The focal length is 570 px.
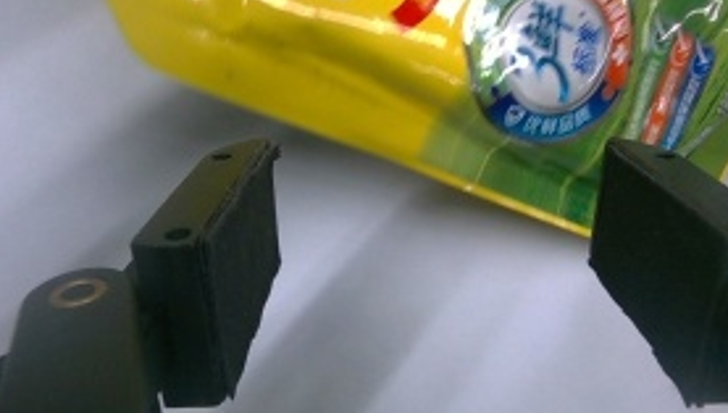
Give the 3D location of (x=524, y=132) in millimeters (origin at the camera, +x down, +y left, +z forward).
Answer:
(-16, -35, 124)

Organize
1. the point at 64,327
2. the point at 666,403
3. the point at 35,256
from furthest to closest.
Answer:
the point at 666,403 > the point at 35,256 > the point at 64,327

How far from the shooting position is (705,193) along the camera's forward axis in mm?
75

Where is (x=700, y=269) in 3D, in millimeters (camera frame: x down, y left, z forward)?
(8, -43, 70)

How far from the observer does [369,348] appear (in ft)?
0.427

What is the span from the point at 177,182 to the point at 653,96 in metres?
0.112

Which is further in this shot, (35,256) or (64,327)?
(35,256)

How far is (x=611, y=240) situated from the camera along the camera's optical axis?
0.089 m

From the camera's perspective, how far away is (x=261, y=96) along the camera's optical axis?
11.7 cm

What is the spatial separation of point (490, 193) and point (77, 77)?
0.331ft

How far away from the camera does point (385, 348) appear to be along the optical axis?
131mm

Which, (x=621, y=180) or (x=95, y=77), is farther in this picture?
(x=95, y=77)

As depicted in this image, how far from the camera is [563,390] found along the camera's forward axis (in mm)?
138

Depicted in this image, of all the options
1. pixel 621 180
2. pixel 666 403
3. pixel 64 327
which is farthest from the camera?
pixel 666 403

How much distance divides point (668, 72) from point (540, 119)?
0.113 ft

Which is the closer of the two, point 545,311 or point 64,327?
point 64,327

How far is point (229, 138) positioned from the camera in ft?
0.464

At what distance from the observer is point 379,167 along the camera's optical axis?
0.486 feet

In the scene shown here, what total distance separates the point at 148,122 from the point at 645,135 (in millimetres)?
116

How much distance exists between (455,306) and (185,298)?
3.29 inches

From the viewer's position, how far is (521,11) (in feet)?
0.384

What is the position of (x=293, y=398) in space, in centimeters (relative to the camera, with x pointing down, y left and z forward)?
(4.1, 1.5, 12.3)

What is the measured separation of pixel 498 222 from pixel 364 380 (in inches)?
2.15
